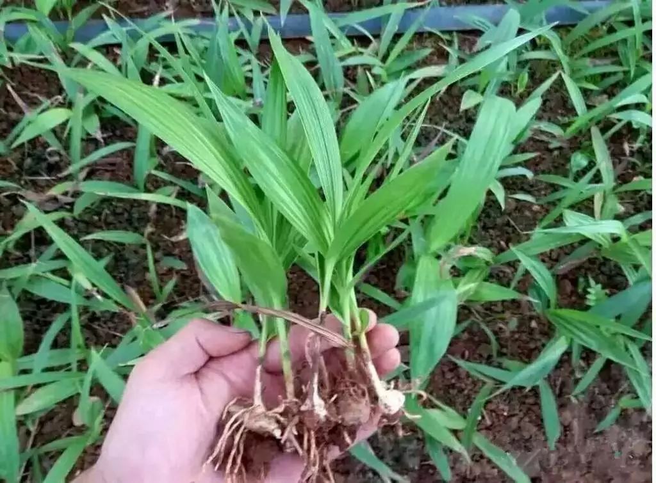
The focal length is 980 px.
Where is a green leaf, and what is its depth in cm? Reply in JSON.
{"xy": [175, 130], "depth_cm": 50.8}
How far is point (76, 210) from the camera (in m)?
0.710
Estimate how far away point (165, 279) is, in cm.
72.5
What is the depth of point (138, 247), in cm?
72.7
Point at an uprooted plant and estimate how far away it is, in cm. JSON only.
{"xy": [290, 234], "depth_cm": 57.0}
